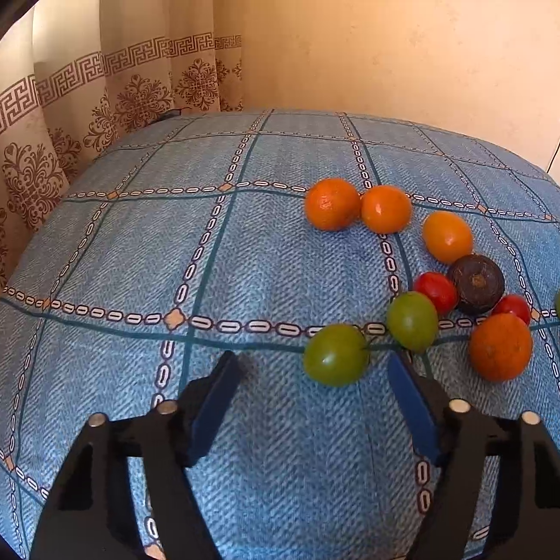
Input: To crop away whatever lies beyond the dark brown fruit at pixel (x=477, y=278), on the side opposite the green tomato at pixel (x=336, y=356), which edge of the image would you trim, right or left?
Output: right
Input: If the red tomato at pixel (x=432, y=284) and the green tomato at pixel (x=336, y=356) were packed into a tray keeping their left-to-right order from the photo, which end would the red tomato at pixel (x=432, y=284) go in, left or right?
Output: right
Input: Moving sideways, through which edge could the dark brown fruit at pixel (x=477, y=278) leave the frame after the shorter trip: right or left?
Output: right
